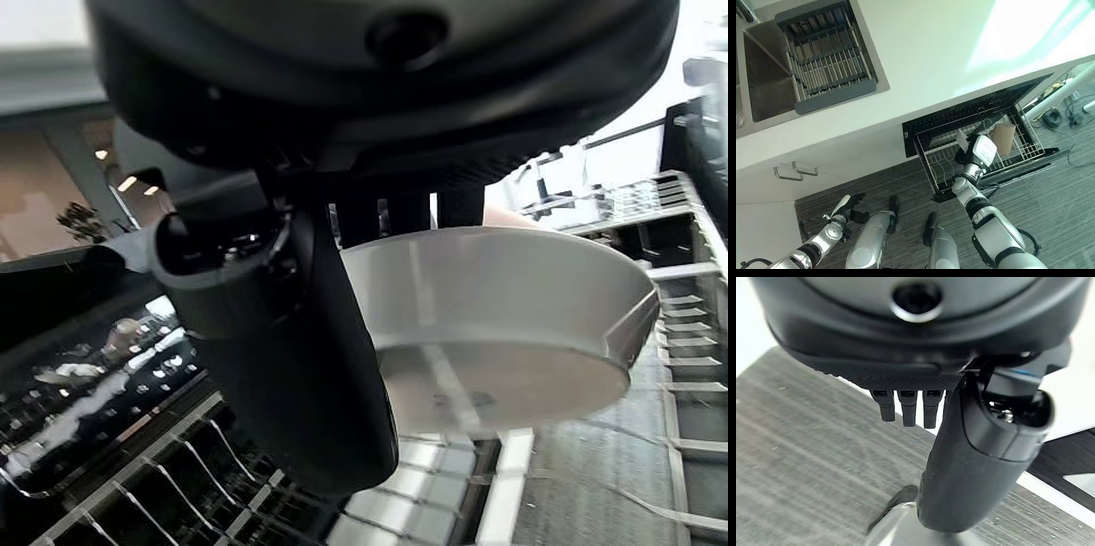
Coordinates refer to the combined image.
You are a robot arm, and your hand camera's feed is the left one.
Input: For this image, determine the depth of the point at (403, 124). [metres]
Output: 0.052 metres.
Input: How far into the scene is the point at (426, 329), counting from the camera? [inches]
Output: 3.5 inches.
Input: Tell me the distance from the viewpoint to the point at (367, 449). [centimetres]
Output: 7.4 centimetres.
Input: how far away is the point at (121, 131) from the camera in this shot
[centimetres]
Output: 5.2 centimetres.
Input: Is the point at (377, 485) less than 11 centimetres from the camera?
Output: Yep.
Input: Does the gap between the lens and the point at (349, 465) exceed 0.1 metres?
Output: Nope.
